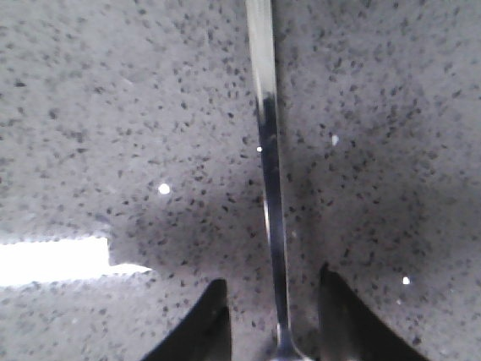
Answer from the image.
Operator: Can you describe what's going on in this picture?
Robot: A slender, shiny metal object lies on a grey speckled surface that reflects bright light. Two dark, blurry gripper fingertips reach in from the bottom edge, on either side of the object's lower end.
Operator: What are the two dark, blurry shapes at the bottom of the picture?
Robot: They look like the fingertips of the gripper that carries the camera.
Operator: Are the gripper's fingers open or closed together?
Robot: Open, with a gap between them
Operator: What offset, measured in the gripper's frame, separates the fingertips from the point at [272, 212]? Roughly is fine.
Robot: 0 centimetres left, 1 centimetre up and 4 centimetres forward to get there.
